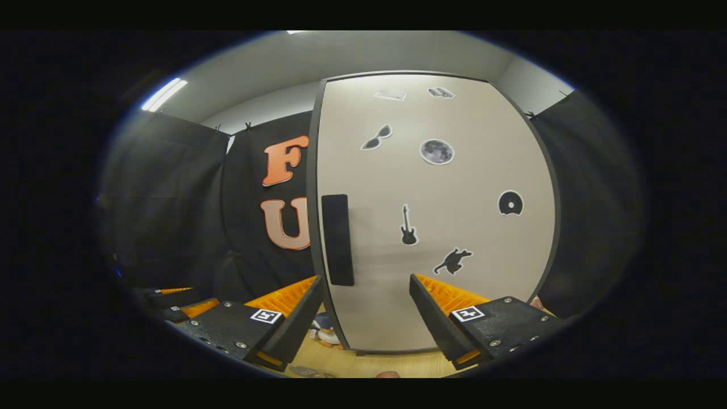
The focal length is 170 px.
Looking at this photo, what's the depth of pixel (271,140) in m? about 0.901 metres
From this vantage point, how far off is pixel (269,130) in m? about 0.873 metres
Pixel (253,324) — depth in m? about 0.054 metres
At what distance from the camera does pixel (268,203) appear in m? about 0.963 metres
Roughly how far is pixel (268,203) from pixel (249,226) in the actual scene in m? about 0.224 metres
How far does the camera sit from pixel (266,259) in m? about 1.003 metres
